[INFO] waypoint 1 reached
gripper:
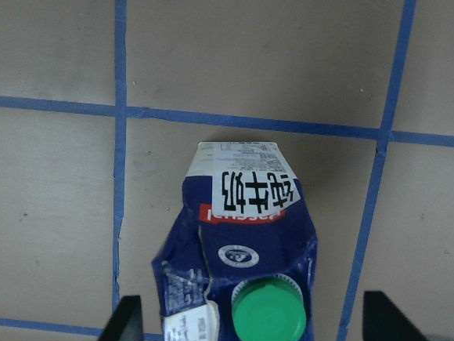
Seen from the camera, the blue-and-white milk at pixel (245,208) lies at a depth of 20 centimeters.
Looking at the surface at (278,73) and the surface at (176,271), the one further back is the surface at (278,73).
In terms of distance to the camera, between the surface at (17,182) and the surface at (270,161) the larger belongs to the surface at (17,182).
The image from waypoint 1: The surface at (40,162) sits 34 centimeters from the camera.
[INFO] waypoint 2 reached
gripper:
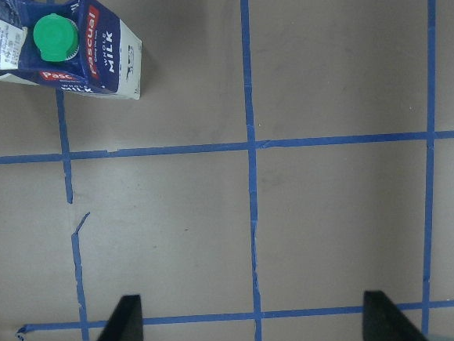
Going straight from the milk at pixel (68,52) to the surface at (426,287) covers 53 centimeters.
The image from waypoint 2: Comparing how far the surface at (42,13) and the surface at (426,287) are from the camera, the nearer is the surface at (42,13).
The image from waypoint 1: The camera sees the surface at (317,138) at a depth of 33 centimeters.
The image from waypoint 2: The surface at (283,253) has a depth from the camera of 50 centimeters.
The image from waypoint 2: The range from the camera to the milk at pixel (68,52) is 28 centimeters.
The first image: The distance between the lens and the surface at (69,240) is 36 centimeters.
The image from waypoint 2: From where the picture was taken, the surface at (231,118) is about 48 centimeters away.
